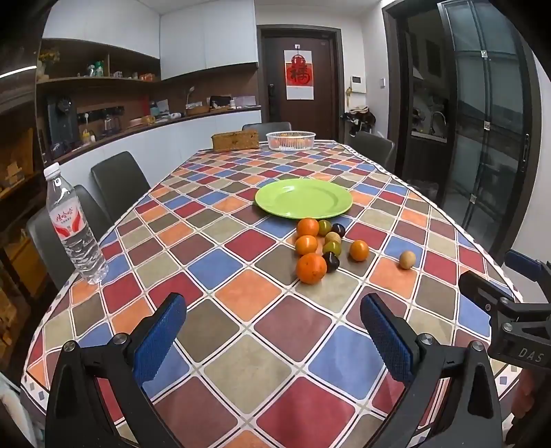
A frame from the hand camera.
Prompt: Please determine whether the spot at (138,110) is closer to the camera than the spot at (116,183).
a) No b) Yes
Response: a)

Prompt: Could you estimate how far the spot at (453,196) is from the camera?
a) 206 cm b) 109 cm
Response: b)

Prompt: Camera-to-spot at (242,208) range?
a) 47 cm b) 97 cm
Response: a)

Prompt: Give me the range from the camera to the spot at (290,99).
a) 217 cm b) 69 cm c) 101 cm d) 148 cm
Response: a)

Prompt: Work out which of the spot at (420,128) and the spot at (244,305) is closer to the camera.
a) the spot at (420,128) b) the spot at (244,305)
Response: b)

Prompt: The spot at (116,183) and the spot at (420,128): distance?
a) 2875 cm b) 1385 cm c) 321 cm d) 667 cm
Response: c)

